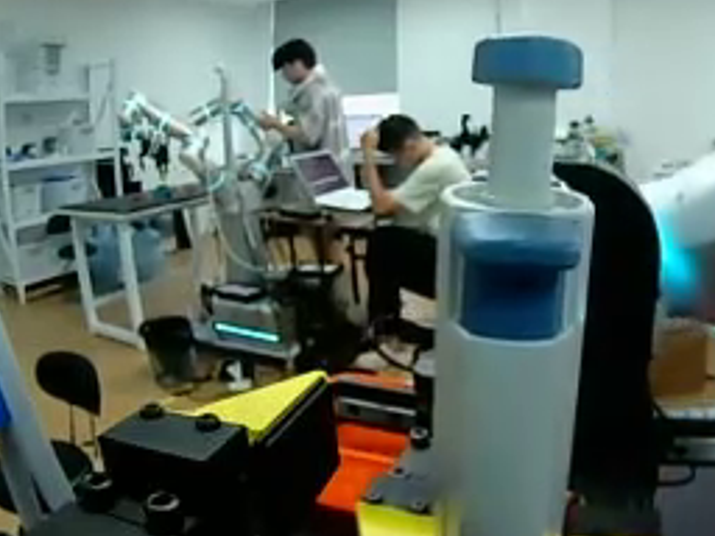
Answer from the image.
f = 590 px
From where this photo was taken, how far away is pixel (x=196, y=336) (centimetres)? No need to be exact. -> 303
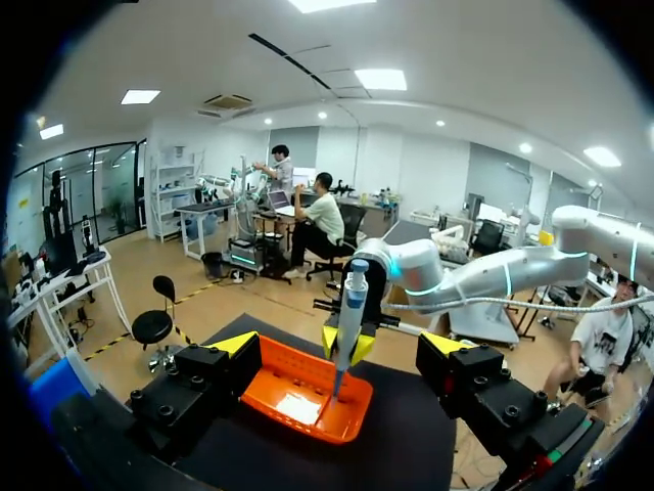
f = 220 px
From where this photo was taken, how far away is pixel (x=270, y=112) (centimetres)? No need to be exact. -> 336
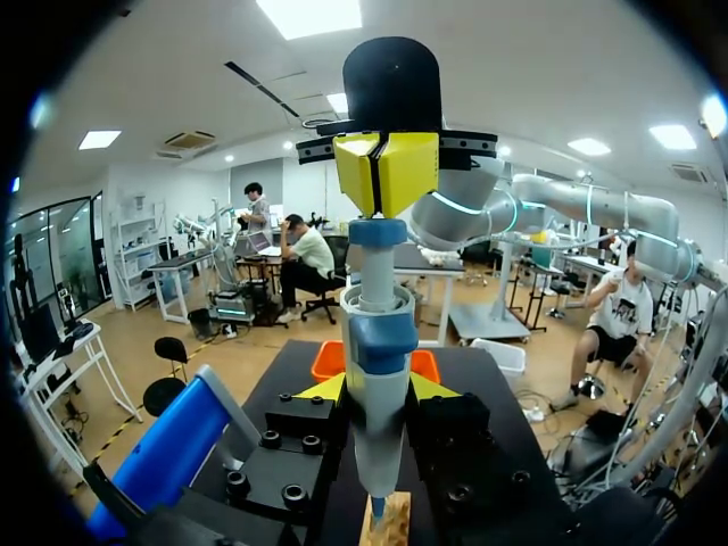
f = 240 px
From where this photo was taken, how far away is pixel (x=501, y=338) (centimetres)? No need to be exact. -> 218
